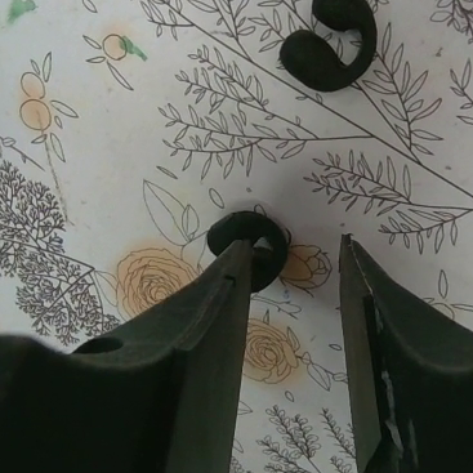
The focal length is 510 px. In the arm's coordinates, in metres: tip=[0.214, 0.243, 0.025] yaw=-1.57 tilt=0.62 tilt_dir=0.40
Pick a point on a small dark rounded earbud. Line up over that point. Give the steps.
Small dark rounded earbud: pixel (308, 58)
Spot straight below the gripper: (306, 234)
Error right in the image ≈ 0.004 m
Error up in the image ≈ 0.055 m
Image right, in the arm's axes = (cos(yaw), sin(yaw)) = (cos(-1.57), sin(-1.57)) = (0.001, -1.000)
Image up, in the arm's axes = (-sin(yaw), cos(yaw)) = (1.000, 0.001)
Move = error right × image right + error up × image up = 0.004 × (0.001, -1.000) + 0.055 × (1.000, 0.001) = (0.055, -0.004) m
Goal = tip + move = (0.214, 0.243) + (0.055, -0.004) = (0.269, 0.239) m
Length of the move = √(0.055² + (-0.004)²) = 0.055 m
Lined up before moving (within 0.02 m)? 0.055 ≥ 0.02, so no
